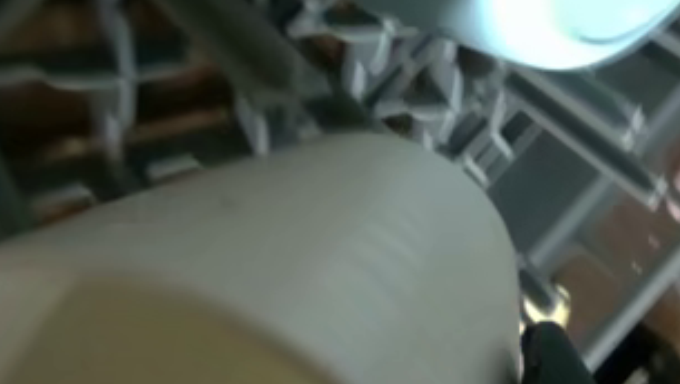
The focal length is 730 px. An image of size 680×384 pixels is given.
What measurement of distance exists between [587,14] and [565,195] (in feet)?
0.569

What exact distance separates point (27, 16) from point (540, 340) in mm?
143

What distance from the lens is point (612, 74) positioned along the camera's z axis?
1.009ft

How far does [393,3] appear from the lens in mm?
149

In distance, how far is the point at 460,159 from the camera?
0.979 feet

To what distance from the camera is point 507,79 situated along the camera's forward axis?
284 millimetres

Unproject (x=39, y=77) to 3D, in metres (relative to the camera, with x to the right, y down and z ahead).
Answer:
(-0.070, -0.028, 0.185)

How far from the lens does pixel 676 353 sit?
2.671 ft

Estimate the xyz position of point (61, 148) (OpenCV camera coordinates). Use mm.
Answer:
(-72, -12, 206)

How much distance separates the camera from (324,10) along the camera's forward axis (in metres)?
0.211

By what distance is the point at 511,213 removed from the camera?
314 millimetres

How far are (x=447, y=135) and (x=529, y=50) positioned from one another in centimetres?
13.8

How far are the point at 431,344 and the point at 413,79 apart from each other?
0.620 ft

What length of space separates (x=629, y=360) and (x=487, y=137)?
0.523 metres

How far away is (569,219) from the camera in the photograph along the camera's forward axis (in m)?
0.301

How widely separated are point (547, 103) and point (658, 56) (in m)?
0.061

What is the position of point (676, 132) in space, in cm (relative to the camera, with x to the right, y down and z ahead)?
(14.4, -2.4, 29.0)

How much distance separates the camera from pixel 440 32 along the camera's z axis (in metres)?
0.149
